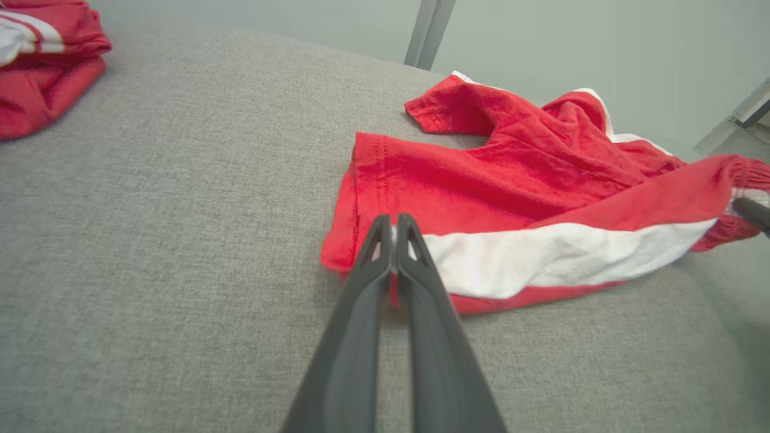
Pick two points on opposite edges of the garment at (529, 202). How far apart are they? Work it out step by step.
Physical span ≈ 21.8 cm
Opposite edges: (354, 146), (685, 253)
Span in the image = √((685 - 354)² + (253 - 146)²) = 348 px
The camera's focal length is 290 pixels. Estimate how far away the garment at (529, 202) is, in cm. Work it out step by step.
Depth = focal length × physical span / span in the image = 290 × 21.8 / 348 = 18.2 cm
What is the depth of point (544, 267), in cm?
15.0
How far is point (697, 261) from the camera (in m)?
0.229
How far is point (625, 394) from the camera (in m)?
0.143
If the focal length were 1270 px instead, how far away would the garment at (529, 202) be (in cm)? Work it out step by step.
Depth = focal length × physical span / span in the image = 1270 × 21.8 / 348 = 79.6 cm
